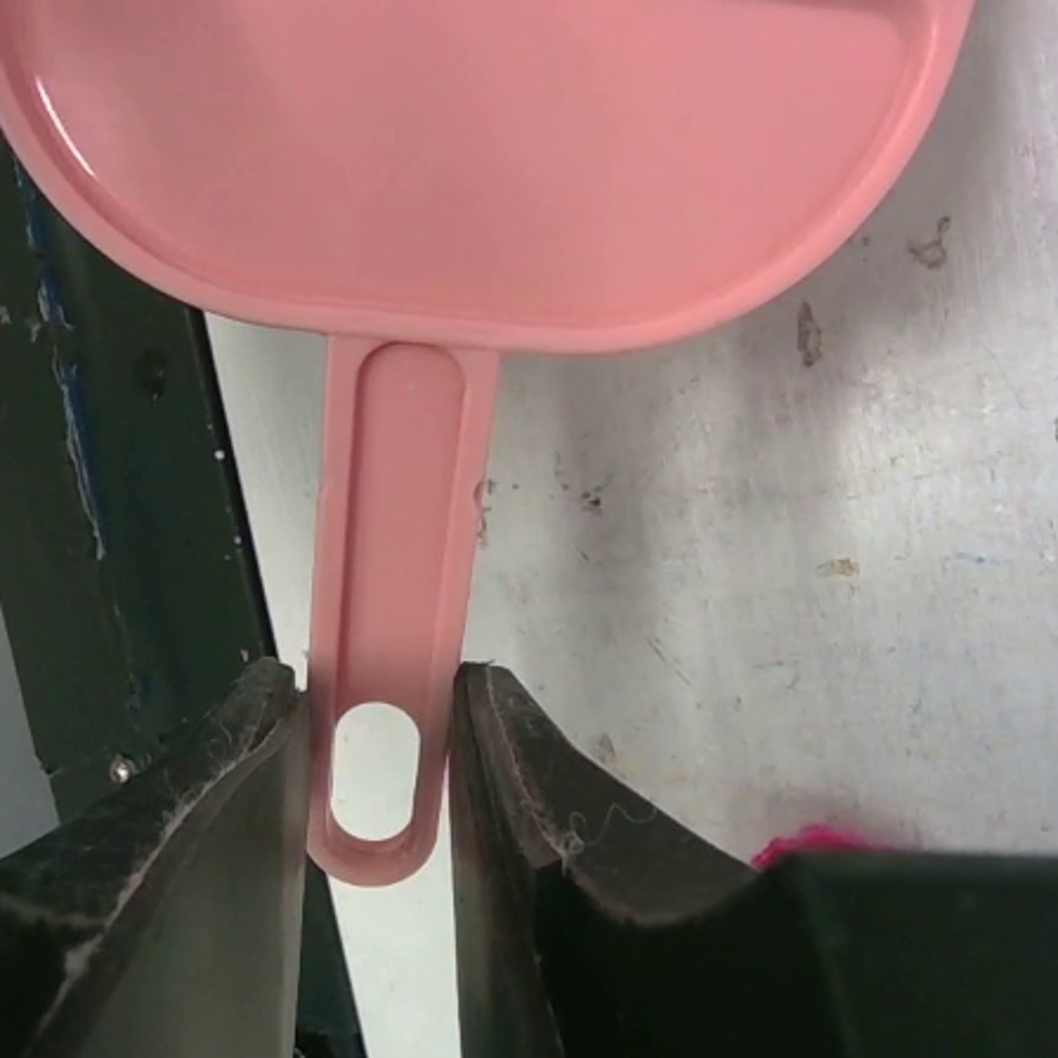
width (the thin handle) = 2.1 centimetres
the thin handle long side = 7.8 centimetres
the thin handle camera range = 13.3 centimetres
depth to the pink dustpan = 12.3 centimetres
